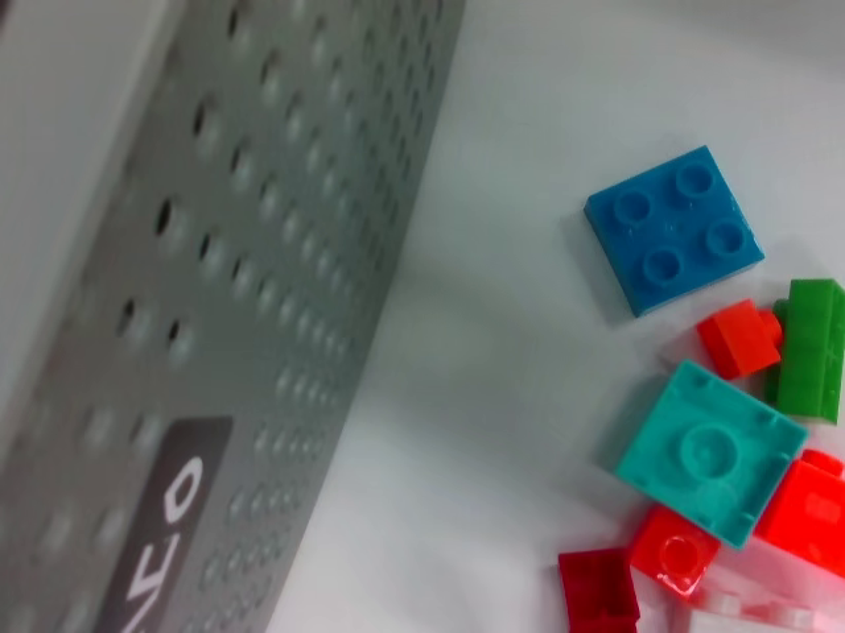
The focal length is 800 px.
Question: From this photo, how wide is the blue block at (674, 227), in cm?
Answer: around 3 cm

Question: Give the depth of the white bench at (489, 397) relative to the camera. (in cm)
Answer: around 20 cm

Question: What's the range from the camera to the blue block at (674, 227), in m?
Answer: around 0.19 m

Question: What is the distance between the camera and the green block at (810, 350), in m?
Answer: around 0.18 m

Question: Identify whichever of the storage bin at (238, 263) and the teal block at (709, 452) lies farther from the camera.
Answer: the teal block

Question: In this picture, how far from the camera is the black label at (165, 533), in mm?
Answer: around 99 mm

